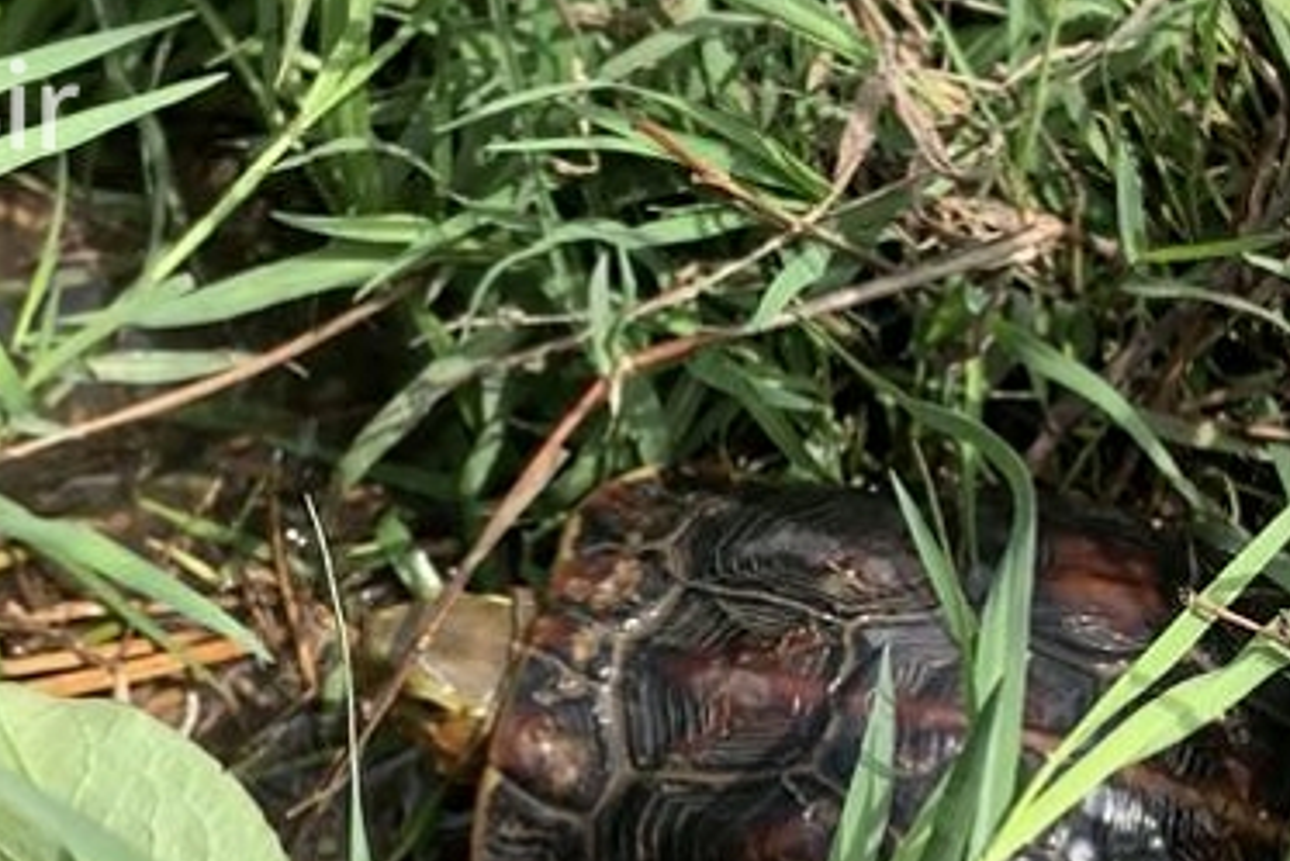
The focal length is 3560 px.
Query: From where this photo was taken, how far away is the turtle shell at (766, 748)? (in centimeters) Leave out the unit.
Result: 64.1
